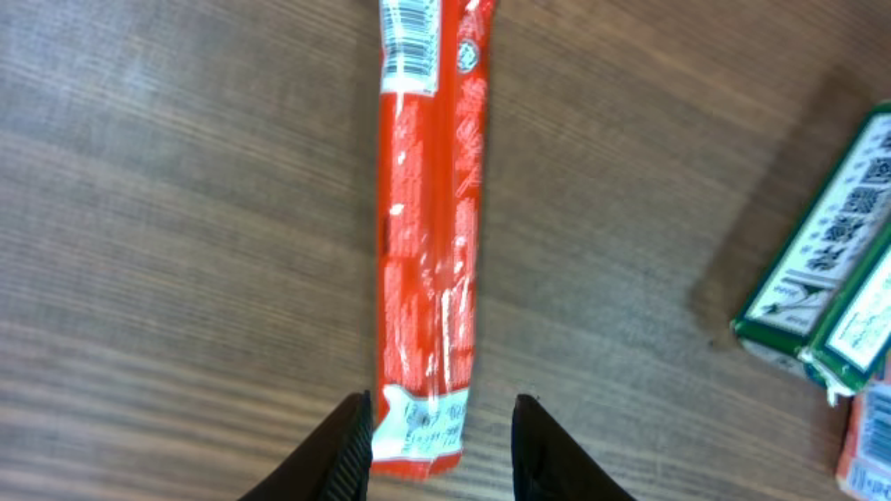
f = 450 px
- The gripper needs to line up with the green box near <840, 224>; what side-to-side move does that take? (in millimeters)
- Right: 130 mm
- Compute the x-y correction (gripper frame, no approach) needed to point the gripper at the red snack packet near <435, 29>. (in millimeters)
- Left: 2 mm and up: 74 mm
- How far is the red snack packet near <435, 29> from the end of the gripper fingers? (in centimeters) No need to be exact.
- Approximately 9 cm
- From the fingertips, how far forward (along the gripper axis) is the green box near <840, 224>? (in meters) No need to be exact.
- Approximately 0.07 m
